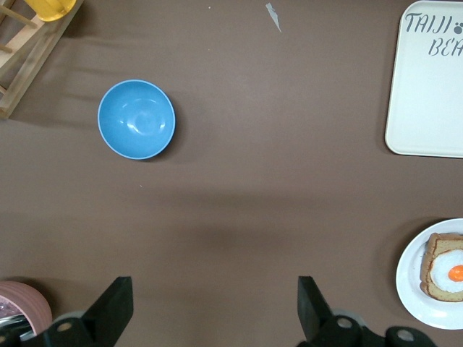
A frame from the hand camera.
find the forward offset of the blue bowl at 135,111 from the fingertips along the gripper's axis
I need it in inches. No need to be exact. Approximately 14 inches.
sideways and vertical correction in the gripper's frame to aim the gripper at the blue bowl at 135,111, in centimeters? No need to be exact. Shift 17 centimeters left and 15 centimeters up.
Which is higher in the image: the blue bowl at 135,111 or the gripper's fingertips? In the image, the blue bowl at 135,111 appears higher than the gripper's fingertips.
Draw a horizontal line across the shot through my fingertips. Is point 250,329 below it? Yes.
